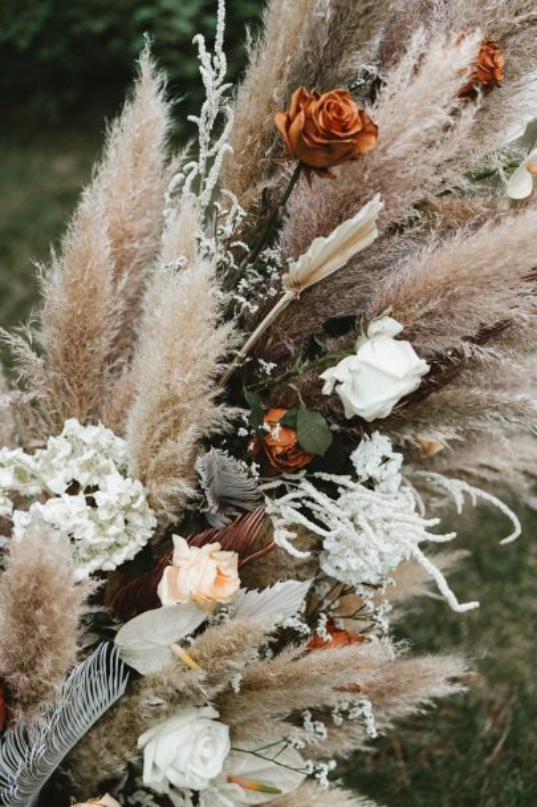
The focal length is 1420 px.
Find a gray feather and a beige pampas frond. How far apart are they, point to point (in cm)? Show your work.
Gray feather: at (226, 485), depth ≈ 99.5 cm
Beige pampas frond: at (137, 190), depth ≈ 105.2 cm
Offset in the image plane ≈ 22.6 cm
Depth offset = 105.2 - 99.5 = 5.7 cm
Distance = sqrt(offset in the image plane^2 + depth offset^2) = sqrt(22.6^2 + 5.7^2) = 23.3 cm
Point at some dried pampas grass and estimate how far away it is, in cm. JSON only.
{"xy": [178, 382], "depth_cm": 92.9}
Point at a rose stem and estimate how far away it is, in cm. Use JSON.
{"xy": [272, 218], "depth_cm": 99.6}
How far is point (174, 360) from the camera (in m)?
0.931
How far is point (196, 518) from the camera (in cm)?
105.3
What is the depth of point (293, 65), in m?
0.958
